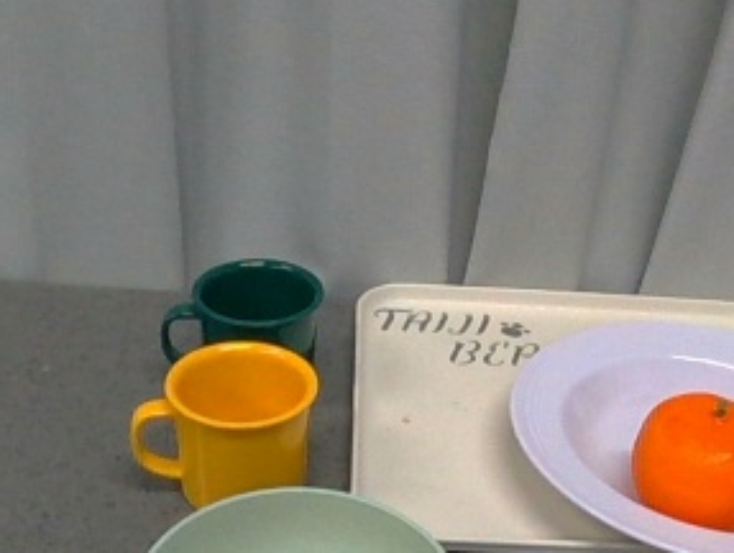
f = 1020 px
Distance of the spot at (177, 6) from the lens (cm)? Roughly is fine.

66

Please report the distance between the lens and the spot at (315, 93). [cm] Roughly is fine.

68

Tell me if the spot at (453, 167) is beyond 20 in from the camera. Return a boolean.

True

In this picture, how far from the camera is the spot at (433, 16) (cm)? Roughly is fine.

65

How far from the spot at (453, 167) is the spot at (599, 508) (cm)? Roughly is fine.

28

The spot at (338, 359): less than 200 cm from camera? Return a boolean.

True

